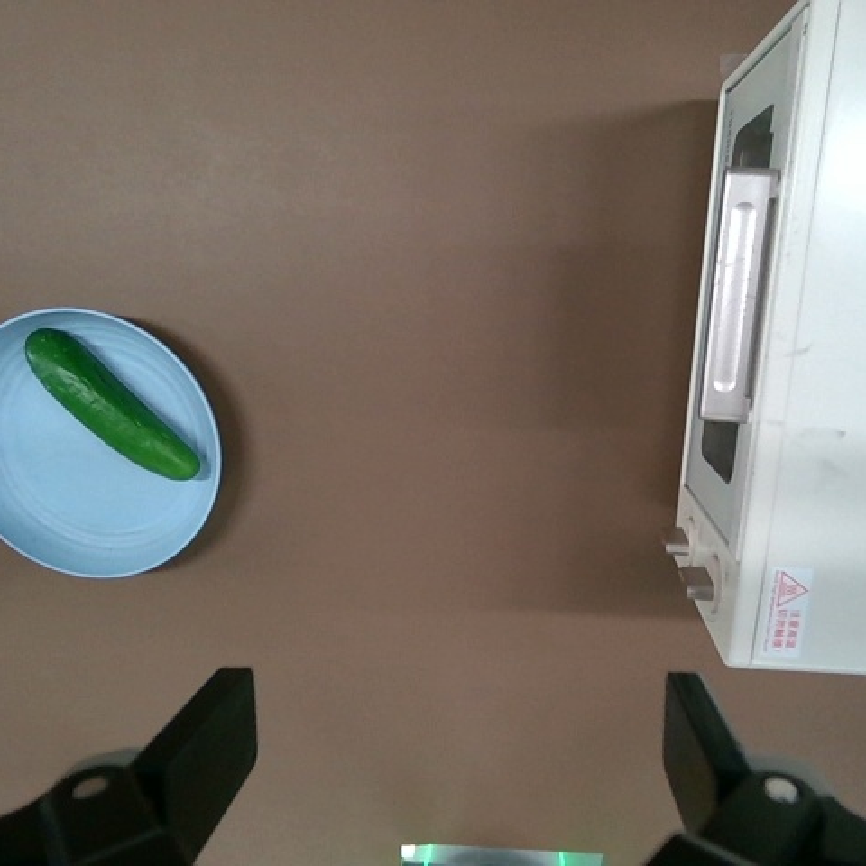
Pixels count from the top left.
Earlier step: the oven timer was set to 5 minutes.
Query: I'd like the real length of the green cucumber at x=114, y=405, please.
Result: 16.1 cm
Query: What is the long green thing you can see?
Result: It is a cucumber.
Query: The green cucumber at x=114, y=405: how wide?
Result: 4.4 cm
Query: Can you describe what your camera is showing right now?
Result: I see a cucumber on a light blue plate at the left and a white toaster oven at the right, both on a brown surface, with my two black gripper fingers at the bottom.
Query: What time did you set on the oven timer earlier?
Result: 5 minutes.
